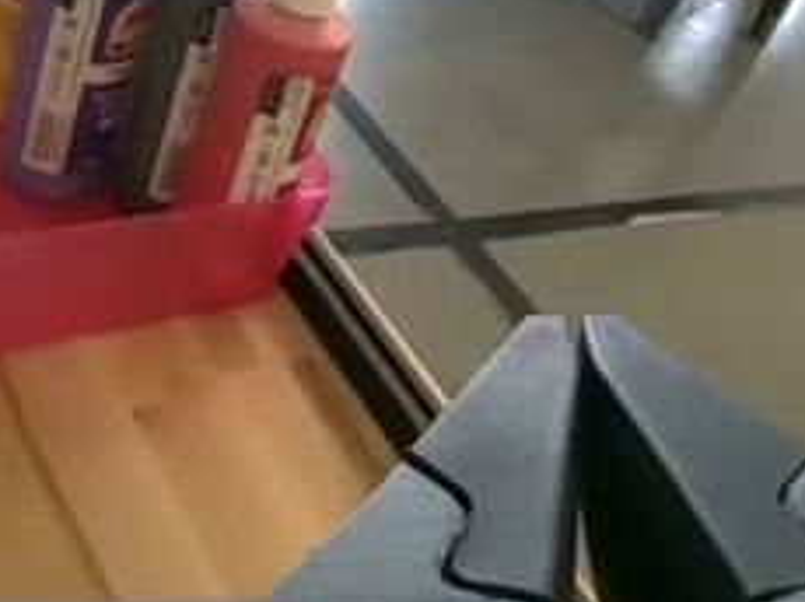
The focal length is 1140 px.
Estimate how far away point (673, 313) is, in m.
2.240
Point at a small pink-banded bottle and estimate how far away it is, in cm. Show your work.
Pixel: (281, 50)
Edges: (215, 72), (326, 105)
Size in the image = √((326 − 215)² + (105 − 72)²) = 116 px
Physical size ≈ 4.6 cm
Depth = focal length × physical size / size in the image = 1140 × 4.6 / 116 = 45.2 cm
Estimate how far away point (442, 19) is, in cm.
296.9
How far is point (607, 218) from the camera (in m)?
2.437
